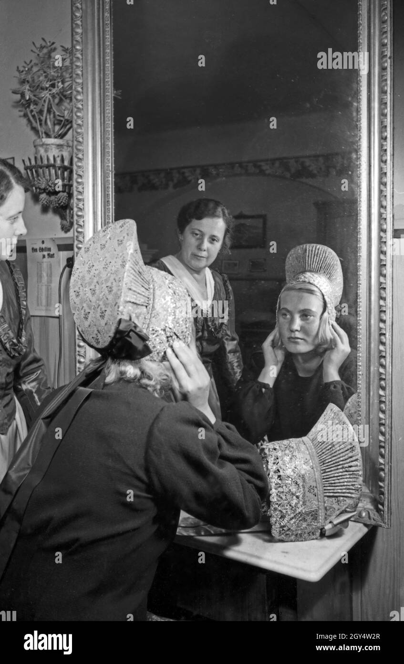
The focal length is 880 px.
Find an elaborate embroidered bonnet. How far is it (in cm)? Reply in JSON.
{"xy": [126, 297], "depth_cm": 225.9}
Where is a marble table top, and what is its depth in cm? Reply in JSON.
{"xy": [273, 549], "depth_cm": 250.7}
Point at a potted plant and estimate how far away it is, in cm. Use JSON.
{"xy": [47, 98], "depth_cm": 301.4}
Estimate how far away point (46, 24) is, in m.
3.042
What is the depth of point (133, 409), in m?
2.231
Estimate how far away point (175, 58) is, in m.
2.757
